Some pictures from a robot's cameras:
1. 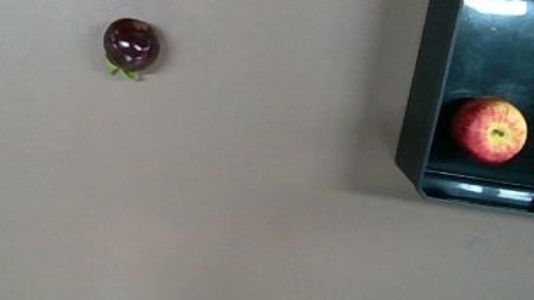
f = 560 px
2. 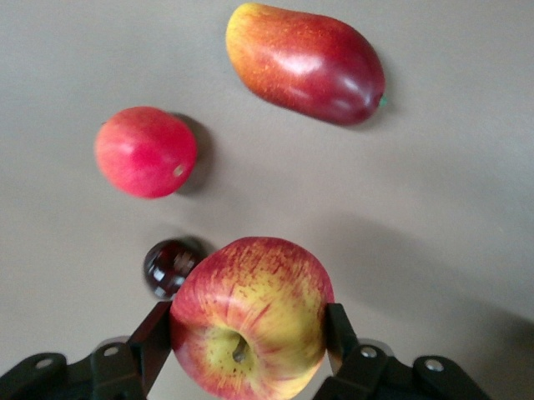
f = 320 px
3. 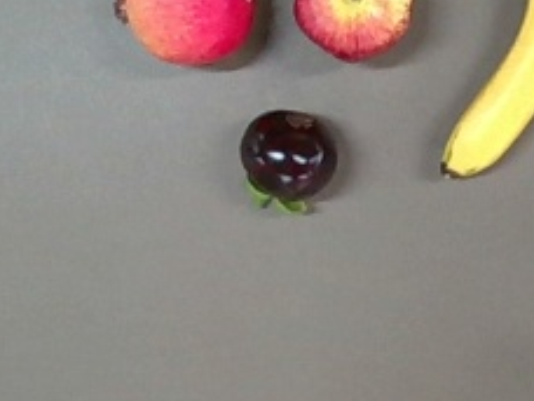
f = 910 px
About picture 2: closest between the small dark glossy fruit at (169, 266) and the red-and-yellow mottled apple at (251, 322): the red-and-yellow mottled apple
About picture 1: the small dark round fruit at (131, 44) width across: 60 millimetres
